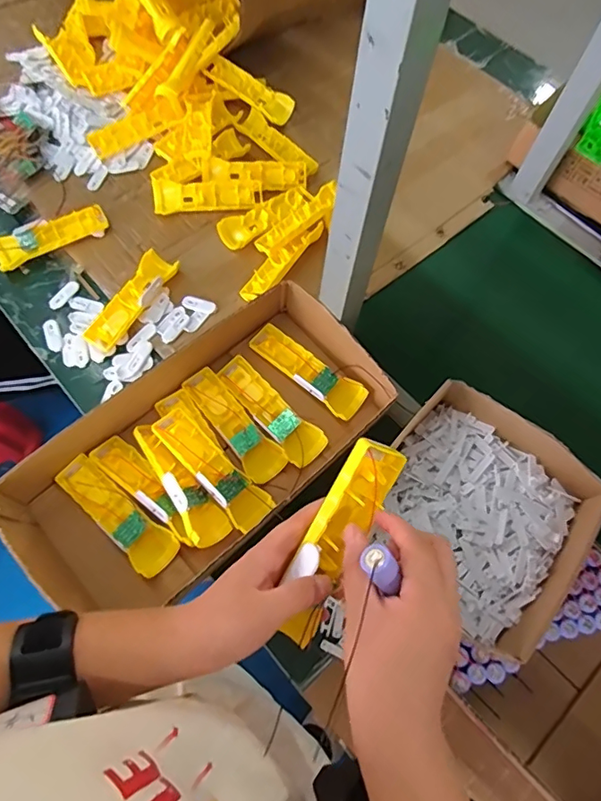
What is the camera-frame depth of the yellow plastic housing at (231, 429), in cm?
63.6
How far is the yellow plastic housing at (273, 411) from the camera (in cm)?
64.4
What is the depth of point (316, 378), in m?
0.655
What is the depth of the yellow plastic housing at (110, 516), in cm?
58.3
